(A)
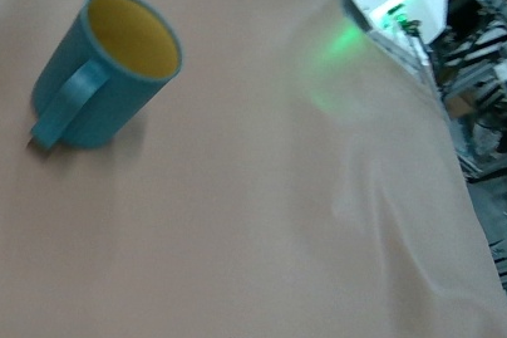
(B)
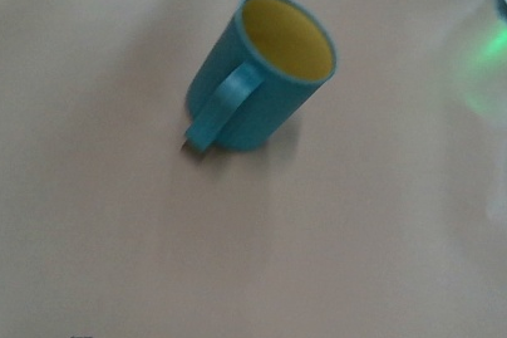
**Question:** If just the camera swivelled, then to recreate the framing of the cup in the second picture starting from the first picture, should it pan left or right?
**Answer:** Left.

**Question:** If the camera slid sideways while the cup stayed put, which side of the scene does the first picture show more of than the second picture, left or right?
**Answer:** Right.

